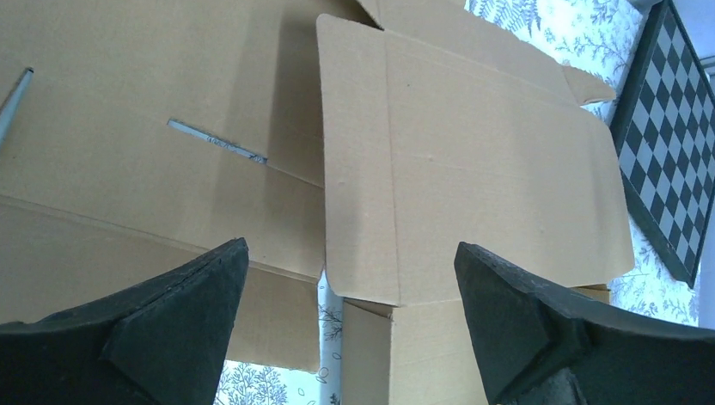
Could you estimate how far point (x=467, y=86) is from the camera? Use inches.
11.1in
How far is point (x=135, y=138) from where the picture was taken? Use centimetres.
19.7cm
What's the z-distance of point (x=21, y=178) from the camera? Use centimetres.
17.2cm
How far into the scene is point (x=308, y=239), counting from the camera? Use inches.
9.7in
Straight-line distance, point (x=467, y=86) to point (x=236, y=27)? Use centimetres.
16.9cm
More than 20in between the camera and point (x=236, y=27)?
no
